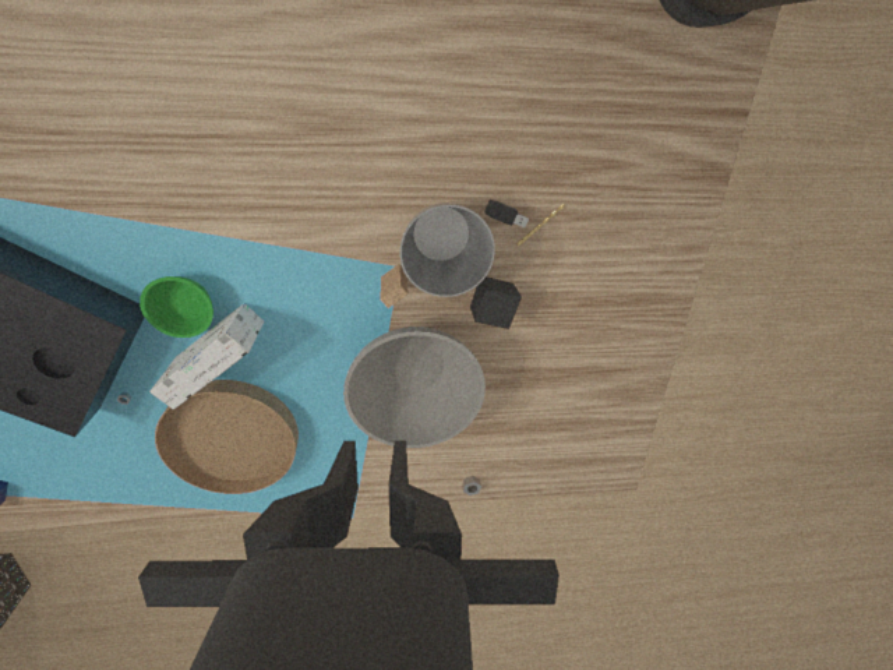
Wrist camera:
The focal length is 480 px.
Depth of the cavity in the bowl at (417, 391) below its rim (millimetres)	47 millimeters
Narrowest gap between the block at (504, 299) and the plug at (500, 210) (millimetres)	52 millimeters
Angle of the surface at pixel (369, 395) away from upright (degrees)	37°
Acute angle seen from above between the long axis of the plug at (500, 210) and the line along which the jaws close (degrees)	21°
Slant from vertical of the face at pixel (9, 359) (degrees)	90°
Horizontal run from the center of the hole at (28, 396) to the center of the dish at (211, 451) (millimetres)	159 millimeters
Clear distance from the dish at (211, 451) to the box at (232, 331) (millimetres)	11 millimeters
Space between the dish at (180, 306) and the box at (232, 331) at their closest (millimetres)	5 millimeters
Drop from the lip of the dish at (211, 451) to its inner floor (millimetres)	18 millimeters
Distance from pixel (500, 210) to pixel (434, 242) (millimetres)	61 millimeters
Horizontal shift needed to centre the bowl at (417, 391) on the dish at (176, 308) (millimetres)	209 millimeters
